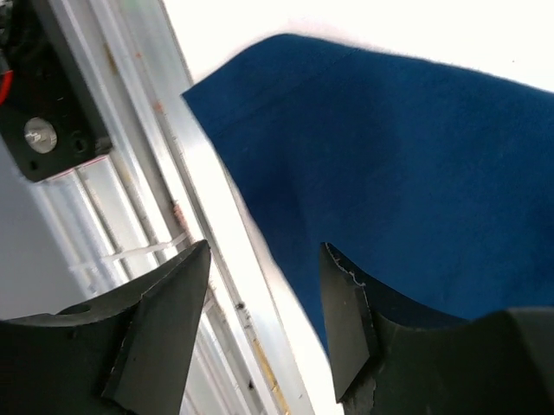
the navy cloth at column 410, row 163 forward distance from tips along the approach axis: 1 in
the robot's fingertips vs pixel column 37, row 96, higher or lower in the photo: lower
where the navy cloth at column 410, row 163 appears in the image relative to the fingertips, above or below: above
